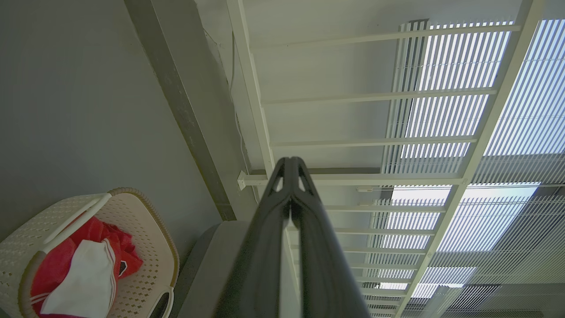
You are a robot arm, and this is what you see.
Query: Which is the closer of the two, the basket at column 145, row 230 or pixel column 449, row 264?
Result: basket at column 145, row 230
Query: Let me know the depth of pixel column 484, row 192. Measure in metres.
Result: 1.088
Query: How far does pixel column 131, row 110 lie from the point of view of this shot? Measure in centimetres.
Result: 54.7
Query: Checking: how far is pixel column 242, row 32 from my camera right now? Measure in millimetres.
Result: 659
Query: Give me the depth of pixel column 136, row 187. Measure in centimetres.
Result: 55.3
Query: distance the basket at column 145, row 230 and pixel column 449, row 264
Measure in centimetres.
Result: 185.6
